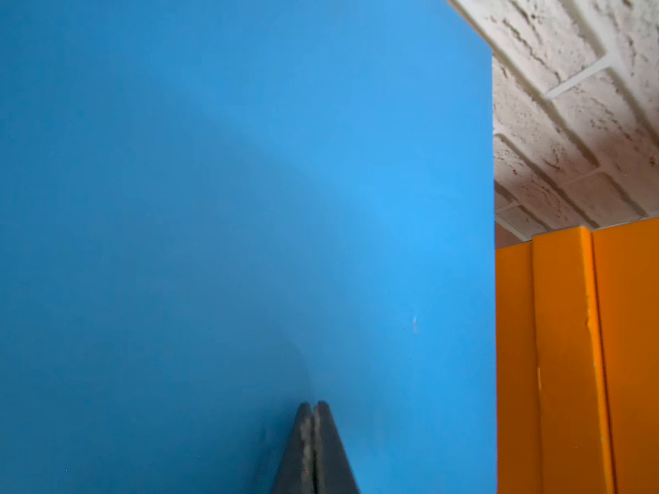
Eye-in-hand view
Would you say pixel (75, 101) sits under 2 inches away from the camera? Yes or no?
no
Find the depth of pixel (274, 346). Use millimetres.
92 millimetres
